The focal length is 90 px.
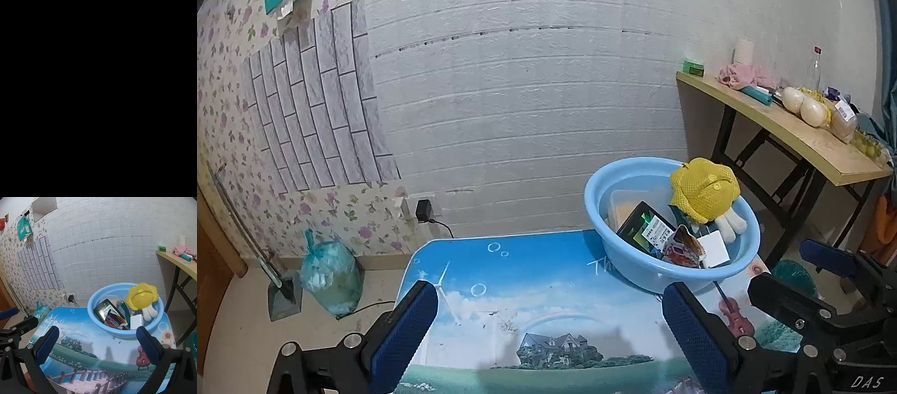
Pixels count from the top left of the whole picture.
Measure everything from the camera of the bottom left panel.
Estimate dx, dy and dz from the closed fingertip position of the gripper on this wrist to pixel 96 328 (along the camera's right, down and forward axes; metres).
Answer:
(-0.006, 0.083, 0.207)

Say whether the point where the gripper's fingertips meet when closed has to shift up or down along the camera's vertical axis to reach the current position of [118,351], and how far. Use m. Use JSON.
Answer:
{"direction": "down", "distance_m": 0.130}

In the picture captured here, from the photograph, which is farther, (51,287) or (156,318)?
(51,287)

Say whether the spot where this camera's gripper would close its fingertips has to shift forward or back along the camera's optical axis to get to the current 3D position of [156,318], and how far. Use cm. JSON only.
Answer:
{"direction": "forward", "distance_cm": 8.6}

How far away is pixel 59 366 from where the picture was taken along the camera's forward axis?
215 millimetres

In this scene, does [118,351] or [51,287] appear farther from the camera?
[51,287]

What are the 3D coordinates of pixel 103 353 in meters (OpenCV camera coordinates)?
(0.014, 0.178, 0.247)

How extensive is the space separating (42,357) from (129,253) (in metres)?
0.752

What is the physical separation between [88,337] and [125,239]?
0.673m

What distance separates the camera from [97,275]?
800mm

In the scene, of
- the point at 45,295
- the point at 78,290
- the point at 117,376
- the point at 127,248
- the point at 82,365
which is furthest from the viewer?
the point at 45,295

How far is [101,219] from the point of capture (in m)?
0.515

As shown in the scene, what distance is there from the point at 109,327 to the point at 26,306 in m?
1.815

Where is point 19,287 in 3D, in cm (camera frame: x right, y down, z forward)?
(-130.5, -14.8, 111.1)

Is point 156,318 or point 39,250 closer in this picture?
point 156,318

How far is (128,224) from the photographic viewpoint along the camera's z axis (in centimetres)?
50.3

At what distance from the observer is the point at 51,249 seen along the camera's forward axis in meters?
0.713

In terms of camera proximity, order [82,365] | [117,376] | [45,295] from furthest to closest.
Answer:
[45,295], [82,365], [117,376]

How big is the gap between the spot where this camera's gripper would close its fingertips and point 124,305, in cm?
17.8

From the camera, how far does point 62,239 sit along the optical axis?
64.4 centimetres

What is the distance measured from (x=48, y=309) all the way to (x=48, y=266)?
0.627 m

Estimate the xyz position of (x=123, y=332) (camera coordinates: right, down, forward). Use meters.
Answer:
(0.057, 0.087, 0.198)

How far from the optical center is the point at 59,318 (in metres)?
0.414

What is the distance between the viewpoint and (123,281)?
0.789 metres

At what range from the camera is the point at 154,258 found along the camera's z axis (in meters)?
0.603

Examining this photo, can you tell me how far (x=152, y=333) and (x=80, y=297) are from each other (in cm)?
81.9

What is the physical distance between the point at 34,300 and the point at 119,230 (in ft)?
4.657
